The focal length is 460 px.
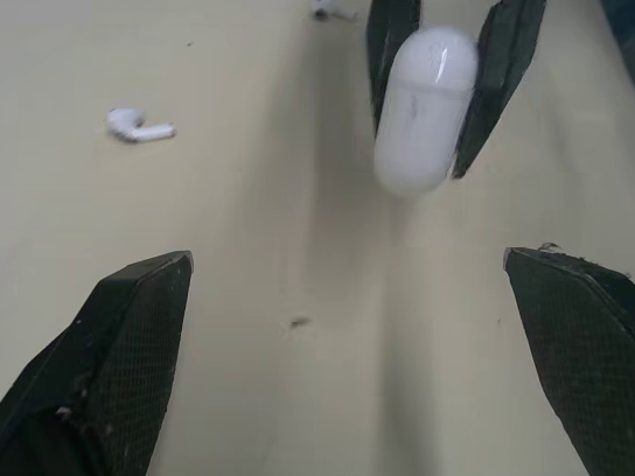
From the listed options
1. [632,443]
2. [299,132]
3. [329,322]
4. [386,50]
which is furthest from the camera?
[299,132]

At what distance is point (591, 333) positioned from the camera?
0.234 ft

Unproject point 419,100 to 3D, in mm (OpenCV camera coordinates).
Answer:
(23, -30, 100)

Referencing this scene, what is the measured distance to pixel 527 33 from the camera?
118 millimetres

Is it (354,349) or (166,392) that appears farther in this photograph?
(354,349)

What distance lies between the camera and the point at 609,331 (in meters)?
0.067

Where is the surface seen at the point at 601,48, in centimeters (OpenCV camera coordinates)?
(18.9, -12.6, 29.7)

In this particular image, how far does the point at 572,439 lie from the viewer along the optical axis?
0.076m

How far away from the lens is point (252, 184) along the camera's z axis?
20.1 centimetres

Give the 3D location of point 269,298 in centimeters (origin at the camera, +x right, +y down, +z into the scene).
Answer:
(-1.8, 2.2, 16.9)

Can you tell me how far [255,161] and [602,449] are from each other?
17.2 cm

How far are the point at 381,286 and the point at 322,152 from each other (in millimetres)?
75

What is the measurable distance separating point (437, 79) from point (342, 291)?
0.307 feet

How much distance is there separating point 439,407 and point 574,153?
0.158 metres

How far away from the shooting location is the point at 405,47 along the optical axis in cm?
10.3

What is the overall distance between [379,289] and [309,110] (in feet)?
0.351

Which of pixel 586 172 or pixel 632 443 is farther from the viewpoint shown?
pixel 586 172

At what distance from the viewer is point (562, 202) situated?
8.20 inches

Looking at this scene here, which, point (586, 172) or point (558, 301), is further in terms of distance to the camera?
point (586, 172)

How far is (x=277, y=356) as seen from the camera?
0.156m

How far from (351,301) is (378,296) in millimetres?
10

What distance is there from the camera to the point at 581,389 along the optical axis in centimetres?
7.3

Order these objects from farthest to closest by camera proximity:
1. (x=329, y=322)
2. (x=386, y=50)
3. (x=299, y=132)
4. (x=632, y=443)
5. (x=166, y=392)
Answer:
1. (x=299, y=132)
2. (x=329, y=322)
3. (x=386, y=50)
4. (x=166, y=392)
5. (x=632, y=443)
